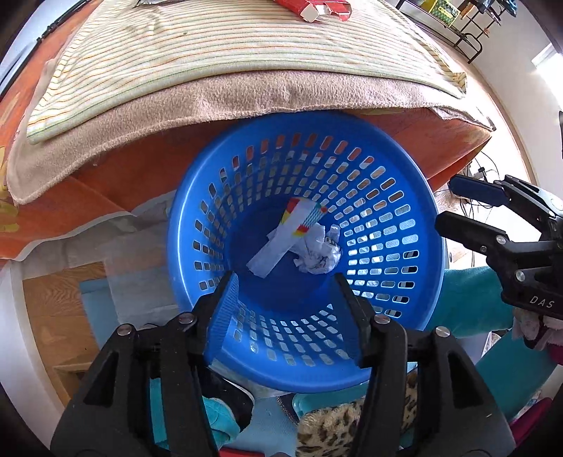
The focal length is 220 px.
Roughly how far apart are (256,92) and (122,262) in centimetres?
39.5

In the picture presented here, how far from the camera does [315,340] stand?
0.224 meters

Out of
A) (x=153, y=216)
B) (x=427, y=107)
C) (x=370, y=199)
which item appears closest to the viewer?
(x=427, y=107)

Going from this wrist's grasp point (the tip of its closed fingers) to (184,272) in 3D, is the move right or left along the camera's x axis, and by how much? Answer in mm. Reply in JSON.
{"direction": "left", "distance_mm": 66}

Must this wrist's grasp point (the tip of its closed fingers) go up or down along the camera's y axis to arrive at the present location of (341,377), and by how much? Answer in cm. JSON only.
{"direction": "down", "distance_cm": 8.8}

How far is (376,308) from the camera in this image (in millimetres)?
224

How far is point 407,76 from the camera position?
0.474 ft

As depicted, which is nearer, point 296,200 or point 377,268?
point 377,268

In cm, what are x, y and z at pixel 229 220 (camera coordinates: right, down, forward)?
(-7.6, -0.1, 30.9)

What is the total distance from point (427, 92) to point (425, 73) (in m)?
0.048

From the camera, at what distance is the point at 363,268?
11.94 inches

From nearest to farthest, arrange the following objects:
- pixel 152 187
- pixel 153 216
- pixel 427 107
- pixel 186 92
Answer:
pixel 186 92, pixel 427 107, pixel 152 187, pixel 153 216

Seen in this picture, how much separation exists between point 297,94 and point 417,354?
0.495 feet

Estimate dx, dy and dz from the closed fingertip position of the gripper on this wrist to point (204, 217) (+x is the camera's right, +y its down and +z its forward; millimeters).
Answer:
(-73, -39, 63)

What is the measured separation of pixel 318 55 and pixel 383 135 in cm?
10.5

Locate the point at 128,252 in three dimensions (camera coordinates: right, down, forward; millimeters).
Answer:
(-291, 58, 334)

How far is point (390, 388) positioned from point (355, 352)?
0.028 meters

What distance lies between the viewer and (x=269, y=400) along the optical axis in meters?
0.326

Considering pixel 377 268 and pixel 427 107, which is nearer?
pixel 427 107

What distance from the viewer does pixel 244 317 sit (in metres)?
0.234

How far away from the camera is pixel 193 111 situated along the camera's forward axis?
0.102 m

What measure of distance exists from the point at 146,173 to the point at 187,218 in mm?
77

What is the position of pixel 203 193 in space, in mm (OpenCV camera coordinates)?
(-66, -24, 174)

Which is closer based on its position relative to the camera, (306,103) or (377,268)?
(306,103)

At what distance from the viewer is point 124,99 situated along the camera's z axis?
8.8 cm

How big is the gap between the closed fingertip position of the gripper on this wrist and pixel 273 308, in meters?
0.243

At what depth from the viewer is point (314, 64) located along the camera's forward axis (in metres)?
0.118
